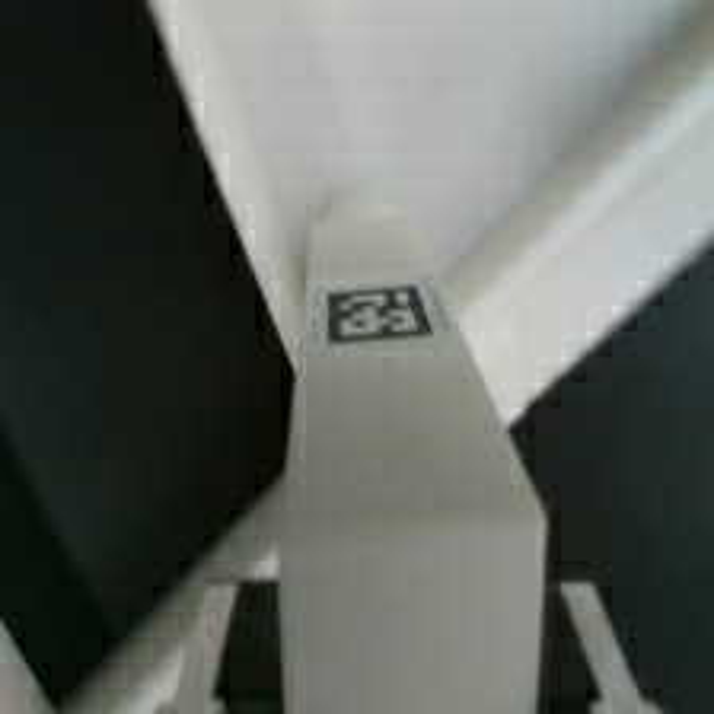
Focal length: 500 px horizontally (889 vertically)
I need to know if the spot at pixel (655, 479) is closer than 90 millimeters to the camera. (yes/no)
No
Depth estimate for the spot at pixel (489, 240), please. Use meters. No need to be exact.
0.18 meters
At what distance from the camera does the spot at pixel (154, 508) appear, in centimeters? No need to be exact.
20 centimeters
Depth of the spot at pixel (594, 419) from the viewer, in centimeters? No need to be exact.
20 centimeters
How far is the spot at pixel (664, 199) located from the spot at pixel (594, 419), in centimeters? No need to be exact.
6 centimeters
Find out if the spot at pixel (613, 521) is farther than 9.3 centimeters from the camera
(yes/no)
Yes
